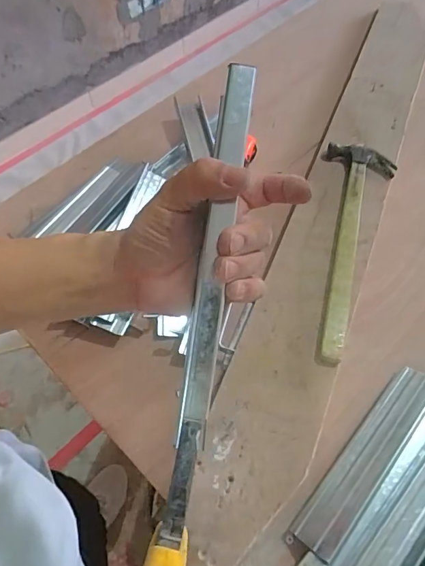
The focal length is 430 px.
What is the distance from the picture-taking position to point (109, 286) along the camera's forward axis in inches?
11.64

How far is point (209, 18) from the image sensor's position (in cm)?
230.2

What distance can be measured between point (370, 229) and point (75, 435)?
1.00m

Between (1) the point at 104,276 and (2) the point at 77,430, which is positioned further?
(2) the point at 77,430

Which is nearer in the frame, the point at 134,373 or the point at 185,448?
the point at 185,448

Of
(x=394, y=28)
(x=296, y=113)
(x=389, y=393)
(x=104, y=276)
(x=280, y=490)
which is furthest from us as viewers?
(x=394, y=28)

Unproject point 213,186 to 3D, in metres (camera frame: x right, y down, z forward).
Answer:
(0.001, -0.058, 0.254)

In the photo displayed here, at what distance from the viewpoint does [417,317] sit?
58.5 cm

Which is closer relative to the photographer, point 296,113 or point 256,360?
point 256,360

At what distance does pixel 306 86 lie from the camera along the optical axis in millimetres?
880

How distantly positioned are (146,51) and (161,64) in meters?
0.10

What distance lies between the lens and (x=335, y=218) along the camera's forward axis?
2.085 feet

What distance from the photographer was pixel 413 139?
0.75 m

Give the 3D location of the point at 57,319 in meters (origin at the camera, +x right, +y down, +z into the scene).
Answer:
(-0.111, 0.026, 0.307)

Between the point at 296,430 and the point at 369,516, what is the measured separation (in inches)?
4.31

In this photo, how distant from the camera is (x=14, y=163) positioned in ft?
5.85

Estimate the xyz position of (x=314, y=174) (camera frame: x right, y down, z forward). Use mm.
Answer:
(167, -178, 697)

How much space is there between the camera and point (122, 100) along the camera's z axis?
1.99 m

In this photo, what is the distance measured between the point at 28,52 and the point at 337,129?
1344mm

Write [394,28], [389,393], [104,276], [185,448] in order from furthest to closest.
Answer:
[394,28], [389,393], [104,276], [185,448]

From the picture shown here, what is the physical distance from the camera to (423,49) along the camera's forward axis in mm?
884

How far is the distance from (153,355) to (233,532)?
0.23 m

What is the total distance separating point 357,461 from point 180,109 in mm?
647
